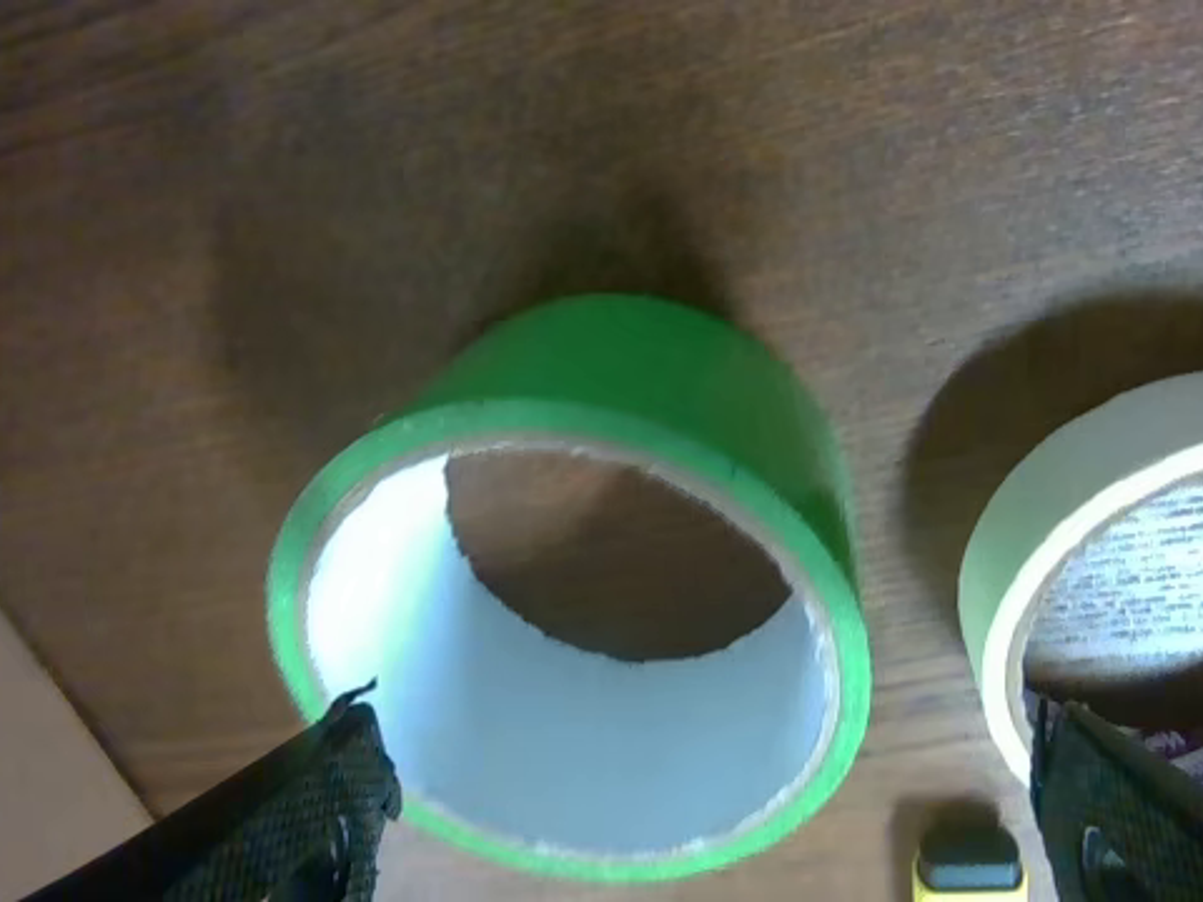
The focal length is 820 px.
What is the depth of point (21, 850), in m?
0.188
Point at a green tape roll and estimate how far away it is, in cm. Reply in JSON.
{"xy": [600, 767], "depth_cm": 15.6}
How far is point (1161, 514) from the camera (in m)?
0.156
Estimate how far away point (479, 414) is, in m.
0.105
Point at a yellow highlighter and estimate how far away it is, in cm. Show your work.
Pixel: (966, 860)
Edge pixels: (916, 860), (1018, 860)
Span in pixels = 1018 - 916 = 102 px
Physical span: about 2.3 cm
Distance = focal length * physical span / span in pixels = 820 * 2.3 / 102 = 18.5 cm
